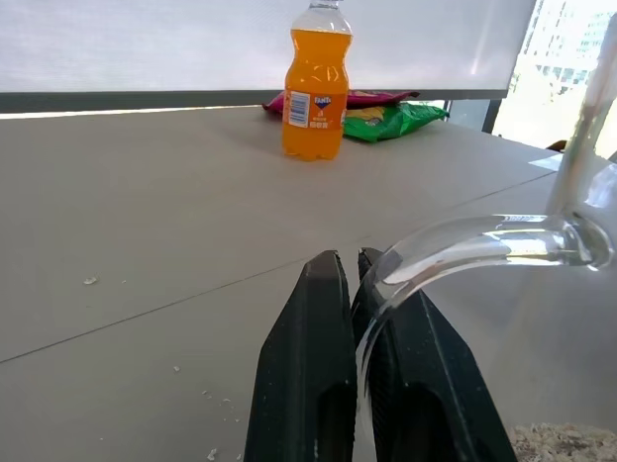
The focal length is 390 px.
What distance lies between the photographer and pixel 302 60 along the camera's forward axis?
1.182 feet

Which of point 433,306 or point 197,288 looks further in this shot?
point 197,288

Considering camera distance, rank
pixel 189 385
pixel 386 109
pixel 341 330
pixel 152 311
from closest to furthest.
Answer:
pixel 341 330 < pixel 189 385 < pixel 152 311 < pixel 386 109

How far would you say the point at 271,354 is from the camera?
0.065 metres

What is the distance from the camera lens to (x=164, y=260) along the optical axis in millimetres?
211

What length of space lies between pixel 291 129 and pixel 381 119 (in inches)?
6.28

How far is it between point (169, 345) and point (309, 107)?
27.2cm

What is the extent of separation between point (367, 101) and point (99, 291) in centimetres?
42.7

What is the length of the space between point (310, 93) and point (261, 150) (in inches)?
3.24

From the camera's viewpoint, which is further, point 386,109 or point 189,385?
point 386,109

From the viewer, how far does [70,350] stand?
0.490 ft

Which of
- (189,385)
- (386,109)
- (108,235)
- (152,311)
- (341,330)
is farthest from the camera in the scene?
(386,109)

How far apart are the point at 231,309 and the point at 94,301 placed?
6.2 cm

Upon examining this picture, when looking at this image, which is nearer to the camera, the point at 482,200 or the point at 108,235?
the point at 108,235

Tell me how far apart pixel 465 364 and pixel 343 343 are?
2.0cm

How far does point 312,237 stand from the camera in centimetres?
24.9

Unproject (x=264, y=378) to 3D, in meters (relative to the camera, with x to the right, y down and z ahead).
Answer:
(-0.007, 0.024, 0.062)

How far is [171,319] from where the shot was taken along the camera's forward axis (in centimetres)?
17.1

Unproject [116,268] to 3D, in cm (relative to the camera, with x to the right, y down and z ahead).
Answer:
(-9.9, 1.9, 20.1)

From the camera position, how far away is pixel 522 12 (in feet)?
3.830

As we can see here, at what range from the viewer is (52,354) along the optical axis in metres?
0.147

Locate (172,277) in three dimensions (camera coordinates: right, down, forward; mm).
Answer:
(-69, 24, 199)

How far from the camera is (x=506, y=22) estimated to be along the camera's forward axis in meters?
1.143
